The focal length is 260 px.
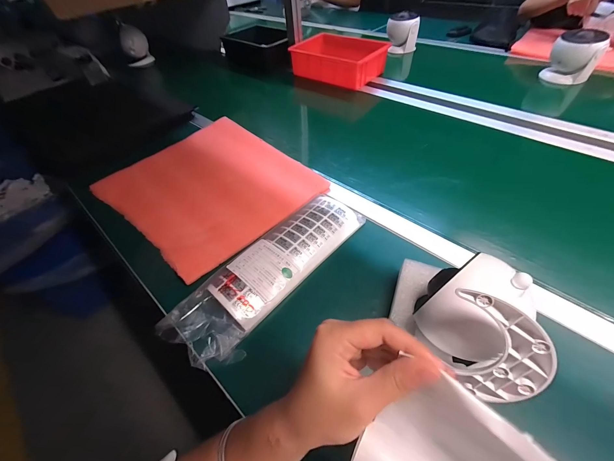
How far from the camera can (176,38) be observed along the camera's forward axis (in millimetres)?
1062

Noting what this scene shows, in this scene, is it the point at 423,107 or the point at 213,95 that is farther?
the point at 213,95

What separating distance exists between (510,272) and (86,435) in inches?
73.35

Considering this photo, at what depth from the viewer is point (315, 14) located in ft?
5.156

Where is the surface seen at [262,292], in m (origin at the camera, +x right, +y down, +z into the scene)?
(-0.064, 0.090, 0.378)

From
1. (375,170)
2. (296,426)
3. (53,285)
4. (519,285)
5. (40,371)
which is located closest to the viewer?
(296,426)

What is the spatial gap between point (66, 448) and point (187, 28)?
1.935m

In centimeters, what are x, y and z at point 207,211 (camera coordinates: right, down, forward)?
(-18.9, -3.6, 49.7)

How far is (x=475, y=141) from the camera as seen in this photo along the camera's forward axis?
0.708 m

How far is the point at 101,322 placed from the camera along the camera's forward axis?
1212 millimetres

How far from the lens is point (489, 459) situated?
15.1 cm

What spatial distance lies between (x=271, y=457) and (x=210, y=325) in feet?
0.628

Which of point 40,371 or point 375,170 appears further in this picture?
point 40,371

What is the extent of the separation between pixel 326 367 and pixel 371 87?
0.884 meters

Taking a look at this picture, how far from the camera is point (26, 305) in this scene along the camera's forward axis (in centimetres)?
94.4

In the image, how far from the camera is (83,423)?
125.3cm

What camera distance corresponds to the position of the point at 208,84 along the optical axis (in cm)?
116.5

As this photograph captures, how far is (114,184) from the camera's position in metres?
0.531

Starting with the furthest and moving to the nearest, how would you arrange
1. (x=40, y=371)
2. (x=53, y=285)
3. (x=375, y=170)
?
1. (x=40, y=371)
2. (x=53, y=285)
3. (x=375, y=170)

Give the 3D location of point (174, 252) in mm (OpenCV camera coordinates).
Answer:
(-227, 37, 445)

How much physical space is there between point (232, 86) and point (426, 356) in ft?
4.332

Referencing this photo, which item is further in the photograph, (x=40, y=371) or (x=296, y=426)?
(x=40, y=371)

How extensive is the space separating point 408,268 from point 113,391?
1.688m
